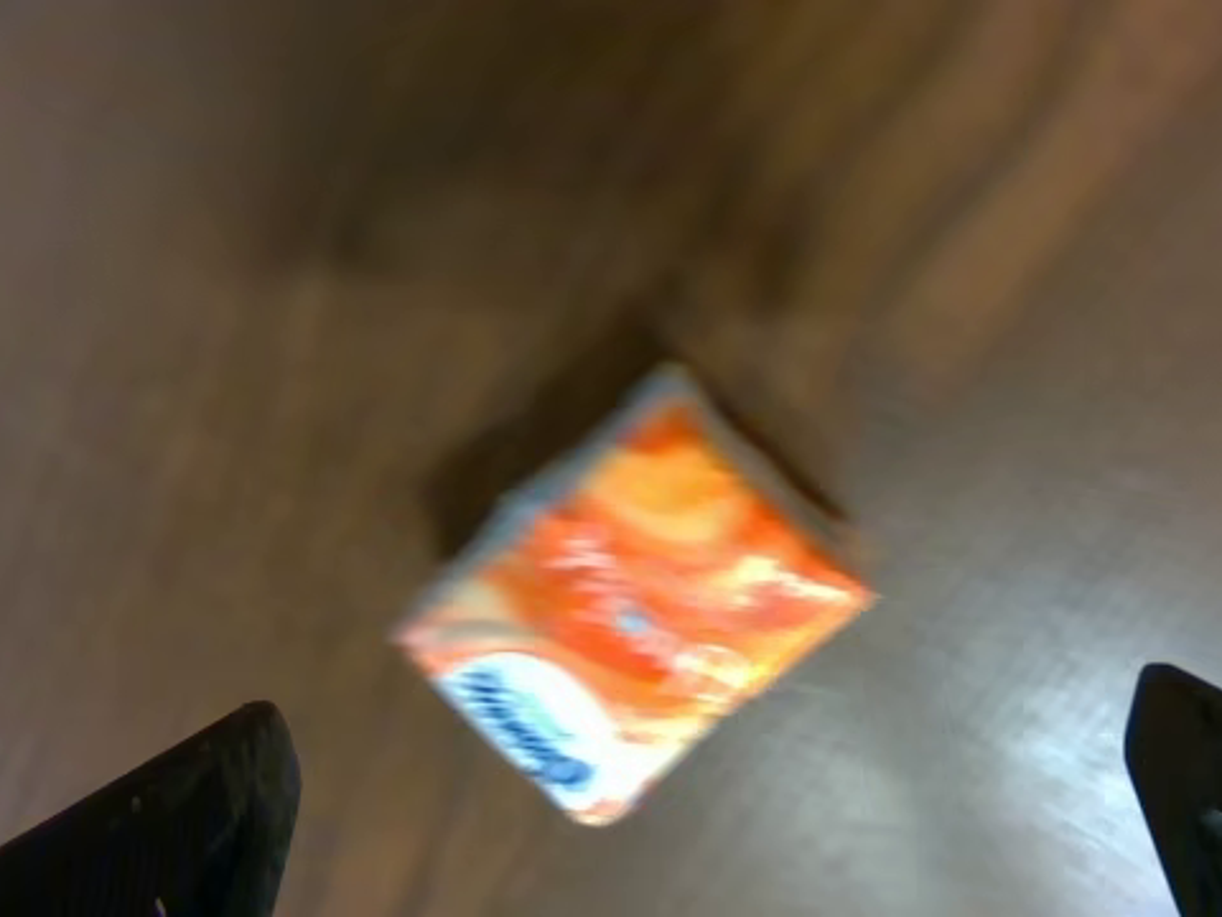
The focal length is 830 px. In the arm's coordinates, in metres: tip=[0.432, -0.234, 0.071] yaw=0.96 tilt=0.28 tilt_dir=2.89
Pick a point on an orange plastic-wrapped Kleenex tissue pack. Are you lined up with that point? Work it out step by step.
Orange plastic-wrapped Kleenex tissue pack: pixel (650, 584)
Going straight down, the gripper lands at: (720, 607)
Error right in the picture ≈ -0.012 m
Error up in the picture ≈ 0.005 m
Picture right, in the arm's axes = (cos(yaw), sin(yaw)) = (cos(0.96), sin(0.96)) = (0.574, 0.819)
Picture up, in the arm's axes = (-sin(yaw), cos(yaw)) = (-0.819, 0.574)
Move = error right · picture right + error up · picture up = -0.012 · (0.574, 0.819) + 0.005 · (-0.819, 0.574) = (-0.011, -0.007) m
Goal = tip + move = (0.432, -0.234) + (-0.011, -0.007) = (0.421, -0.241) m
Distance to move = √((-0.011)² + (-0.007)²) = 0.013 m
Lined up (within 0.02 m)? 0.013 < 0.02, so yes
